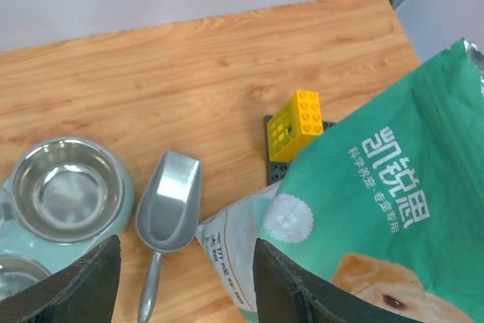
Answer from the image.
Query: How far is the scoop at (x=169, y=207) from where the picture was taken?
A: 73 cm B: 33 cm C: 49 cm
Result: C
Query: How far left or right should I steer the arm to line up with the scoop?
A: 3 cm to the left B: 3 cm to the right
Result: A
